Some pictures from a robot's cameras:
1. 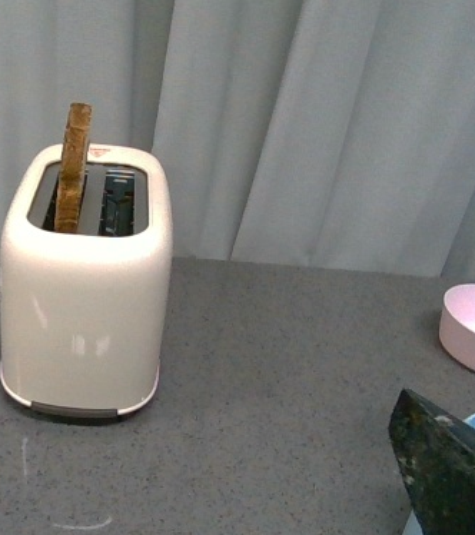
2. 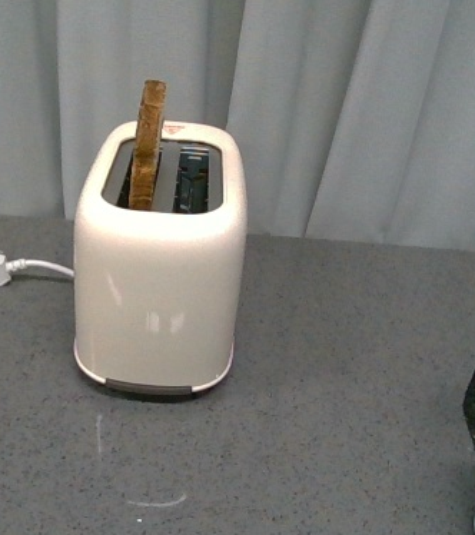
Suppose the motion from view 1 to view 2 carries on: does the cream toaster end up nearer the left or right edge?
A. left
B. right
B

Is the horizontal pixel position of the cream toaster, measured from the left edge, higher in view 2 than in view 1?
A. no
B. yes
B

